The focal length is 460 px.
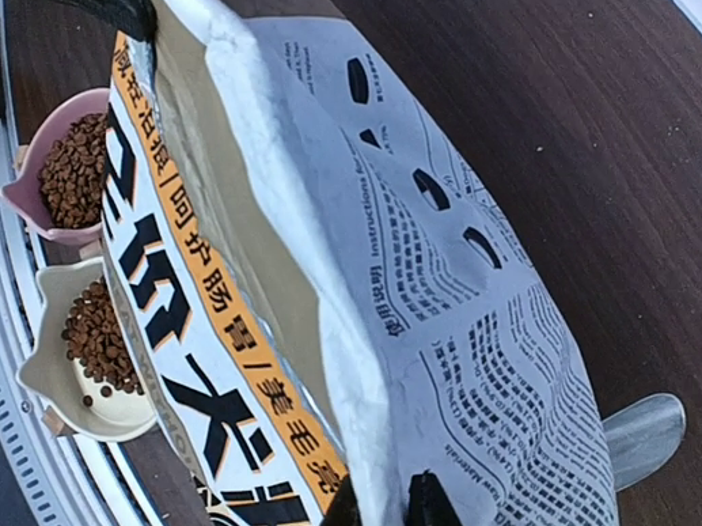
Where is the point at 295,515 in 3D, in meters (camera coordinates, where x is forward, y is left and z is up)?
(0.120, 0.017, -0.073)

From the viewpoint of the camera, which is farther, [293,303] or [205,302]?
[205,302]

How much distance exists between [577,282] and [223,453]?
0.288 m

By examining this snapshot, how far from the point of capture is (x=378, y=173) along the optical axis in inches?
5.62

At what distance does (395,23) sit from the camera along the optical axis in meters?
0.376

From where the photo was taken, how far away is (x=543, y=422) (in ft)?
0.427

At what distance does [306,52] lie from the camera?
0.150m

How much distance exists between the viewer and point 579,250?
327mm

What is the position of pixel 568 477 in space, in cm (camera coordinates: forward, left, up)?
(12.5, -6.8, -6.9)

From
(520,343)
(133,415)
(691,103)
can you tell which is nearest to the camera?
(520,343)

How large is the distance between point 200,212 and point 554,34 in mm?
399

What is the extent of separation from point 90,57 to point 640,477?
1.971ft

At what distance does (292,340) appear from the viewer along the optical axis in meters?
0.088

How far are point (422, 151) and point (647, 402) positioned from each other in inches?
8.70

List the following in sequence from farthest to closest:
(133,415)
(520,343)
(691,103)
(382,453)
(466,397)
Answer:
(691,103) > (133,415) > (520,343) > (466,397) > (382,453)

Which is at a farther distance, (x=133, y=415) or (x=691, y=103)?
(x=691, y=103)

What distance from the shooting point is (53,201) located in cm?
32.2

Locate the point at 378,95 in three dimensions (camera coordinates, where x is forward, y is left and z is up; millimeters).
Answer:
(167, -10, 63)

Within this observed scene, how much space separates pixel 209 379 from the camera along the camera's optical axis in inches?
5.02

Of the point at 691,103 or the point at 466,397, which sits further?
the point at 691,103

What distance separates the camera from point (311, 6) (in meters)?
0.155

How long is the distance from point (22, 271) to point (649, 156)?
57.3 centimetres

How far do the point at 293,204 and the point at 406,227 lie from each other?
0.057 m
